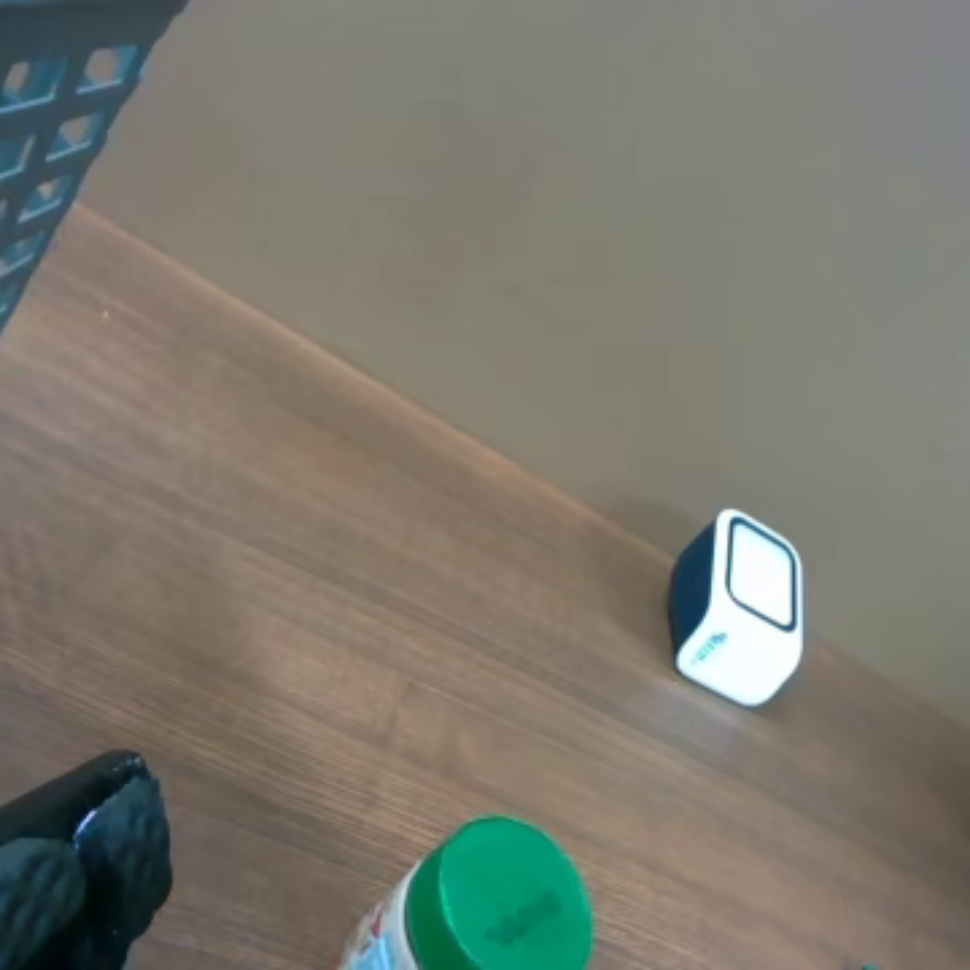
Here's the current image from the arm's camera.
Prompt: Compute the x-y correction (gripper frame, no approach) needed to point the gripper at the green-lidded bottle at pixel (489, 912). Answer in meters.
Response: The alignment correction needed for the green-lidded bottle at pixel (489, 912) in the gripper frame is 0.023 meters to the left and 0.115 meters down.

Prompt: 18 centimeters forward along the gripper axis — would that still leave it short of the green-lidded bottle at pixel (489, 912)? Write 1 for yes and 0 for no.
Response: 0

